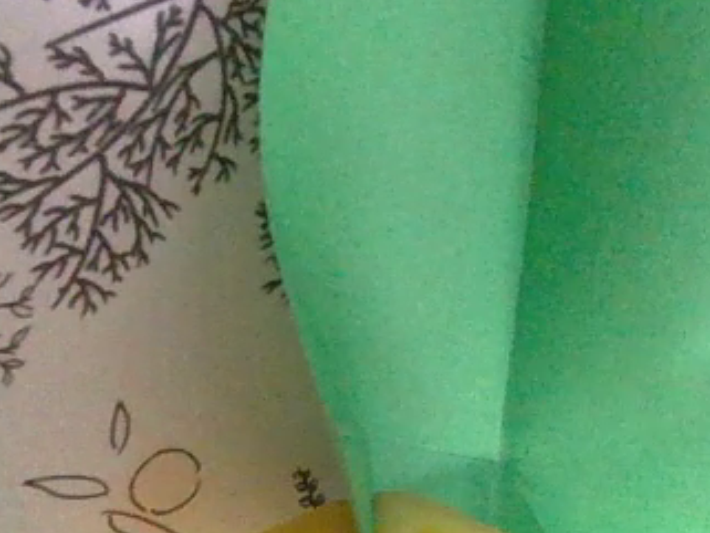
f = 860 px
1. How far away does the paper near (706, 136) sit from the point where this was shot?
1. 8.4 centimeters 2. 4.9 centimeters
1
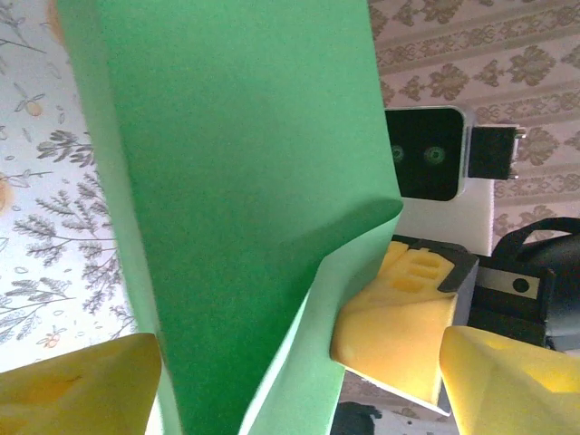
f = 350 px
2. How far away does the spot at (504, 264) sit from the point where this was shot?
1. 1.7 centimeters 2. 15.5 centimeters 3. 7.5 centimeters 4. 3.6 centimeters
2
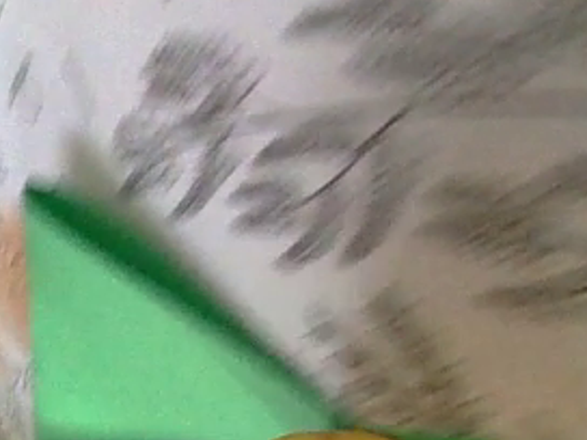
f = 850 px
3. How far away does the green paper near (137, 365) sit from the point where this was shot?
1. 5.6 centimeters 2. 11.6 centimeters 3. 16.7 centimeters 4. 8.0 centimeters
2
